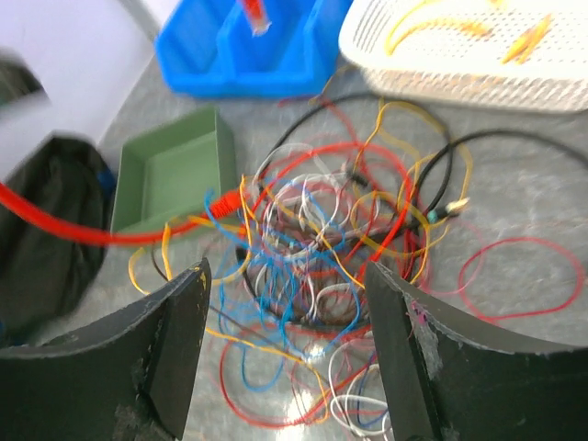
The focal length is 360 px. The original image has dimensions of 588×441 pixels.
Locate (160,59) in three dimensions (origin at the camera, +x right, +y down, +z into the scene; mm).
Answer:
(-232, -284, 625)

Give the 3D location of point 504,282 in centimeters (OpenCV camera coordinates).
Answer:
(22.0, 6.3, 36.8)

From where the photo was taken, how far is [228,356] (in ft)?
1.44

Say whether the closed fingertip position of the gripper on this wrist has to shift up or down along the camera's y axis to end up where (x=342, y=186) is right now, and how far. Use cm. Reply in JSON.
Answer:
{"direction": "up", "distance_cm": 6.7}

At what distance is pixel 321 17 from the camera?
1.667 feet

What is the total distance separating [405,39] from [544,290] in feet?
1.36

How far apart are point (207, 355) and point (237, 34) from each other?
47.9cm

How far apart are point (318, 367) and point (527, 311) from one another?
0.723 feet

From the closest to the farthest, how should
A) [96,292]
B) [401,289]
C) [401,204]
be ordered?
[401,289] < [401,204] < [96,292]

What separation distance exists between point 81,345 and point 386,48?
603mm

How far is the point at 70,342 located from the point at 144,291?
1.618ft

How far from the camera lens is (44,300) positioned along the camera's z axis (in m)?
0.53

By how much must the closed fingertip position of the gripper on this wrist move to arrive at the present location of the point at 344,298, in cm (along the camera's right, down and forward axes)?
(6.2, 6.7, 26.2)

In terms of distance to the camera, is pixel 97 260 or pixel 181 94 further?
pixel 181 94

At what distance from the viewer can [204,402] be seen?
16.65 inches

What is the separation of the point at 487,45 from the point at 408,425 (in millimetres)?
560

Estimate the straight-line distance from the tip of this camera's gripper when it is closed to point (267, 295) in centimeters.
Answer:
31.0

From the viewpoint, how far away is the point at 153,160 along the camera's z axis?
648mm

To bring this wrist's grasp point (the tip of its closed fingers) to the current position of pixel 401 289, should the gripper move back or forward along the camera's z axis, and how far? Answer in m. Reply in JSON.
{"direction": "back", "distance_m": 0.040}

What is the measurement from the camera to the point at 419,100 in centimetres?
50.2

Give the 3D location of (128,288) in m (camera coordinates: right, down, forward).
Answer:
(-0.249, 0.101, 0.542)

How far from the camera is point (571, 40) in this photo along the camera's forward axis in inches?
17.99

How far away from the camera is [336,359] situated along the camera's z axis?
39.1cm

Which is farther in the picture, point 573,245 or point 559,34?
point 559,34

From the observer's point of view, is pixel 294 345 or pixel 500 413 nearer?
pixel 500 413

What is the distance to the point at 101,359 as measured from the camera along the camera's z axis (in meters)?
0.06

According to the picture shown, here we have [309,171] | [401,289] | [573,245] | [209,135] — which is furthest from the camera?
[209,135]
